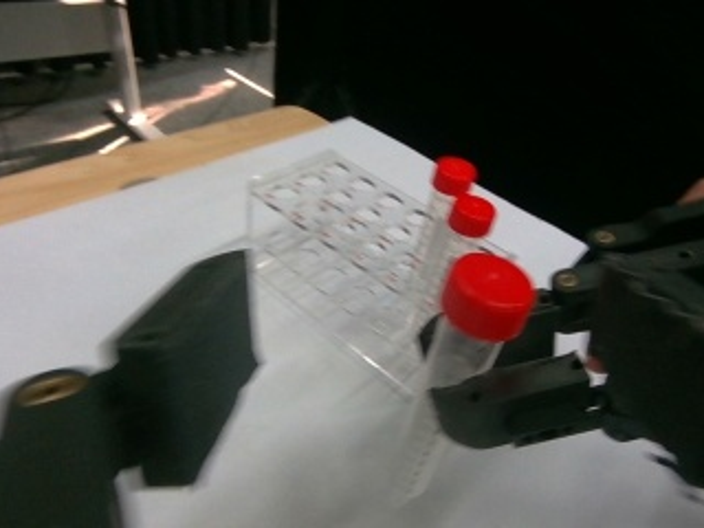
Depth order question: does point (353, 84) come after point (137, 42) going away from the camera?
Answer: no
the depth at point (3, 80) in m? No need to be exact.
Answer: About 1.8 m from the camera.
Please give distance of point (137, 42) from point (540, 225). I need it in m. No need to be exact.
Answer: About 2.1 m apart.
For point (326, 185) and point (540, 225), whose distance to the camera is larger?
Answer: Point (540, 225), I'd say.
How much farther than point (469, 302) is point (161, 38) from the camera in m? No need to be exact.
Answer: Just about 2.0 m.
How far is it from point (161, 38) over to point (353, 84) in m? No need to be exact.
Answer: 1.1 m
